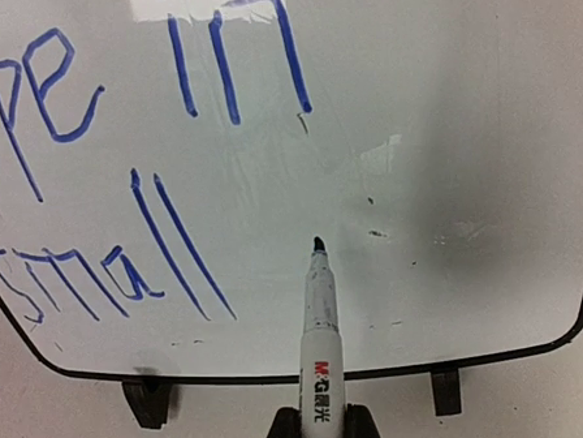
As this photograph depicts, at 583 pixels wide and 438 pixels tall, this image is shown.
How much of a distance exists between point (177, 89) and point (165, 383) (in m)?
0.16

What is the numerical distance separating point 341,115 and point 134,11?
0.07 metres

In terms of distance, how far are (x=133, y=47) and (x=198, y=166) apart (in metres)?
0.05

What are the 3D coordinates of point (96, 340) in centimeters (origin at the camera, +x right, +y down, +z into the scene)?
(-10.2, 6.4, 21.5)

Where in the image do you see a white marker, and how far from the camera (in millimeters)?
(319, 339), 102 millimeters

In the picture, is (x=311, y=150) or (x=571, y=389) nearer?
(x=311, y=150)

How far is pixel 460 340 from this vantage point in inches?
7.14

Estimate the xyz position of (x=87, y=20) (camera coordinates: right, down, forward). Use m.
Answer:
(-0.067, -0.063, 0.127)

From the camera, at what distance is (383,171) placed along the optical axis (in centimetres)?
14.4

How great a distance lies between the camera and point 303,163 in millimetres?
146

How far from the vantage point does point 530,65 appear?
0.385 feet

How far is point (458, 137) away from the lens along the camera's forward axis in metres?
0.13

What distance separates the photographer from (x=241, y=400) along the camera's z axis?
23.5 cm

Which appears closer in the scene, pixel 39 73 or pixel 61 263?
pixel 39 73

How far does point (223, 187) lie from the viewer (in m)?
0.15

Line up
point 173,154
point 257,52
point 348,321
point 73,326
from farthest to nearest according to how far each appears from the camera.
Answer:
point 73,326, point 348,321, point 173,154, point 257,52

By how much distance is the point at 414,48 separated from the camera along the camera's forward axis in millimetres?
121

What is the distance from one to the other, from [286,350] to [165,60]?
0.13 metres
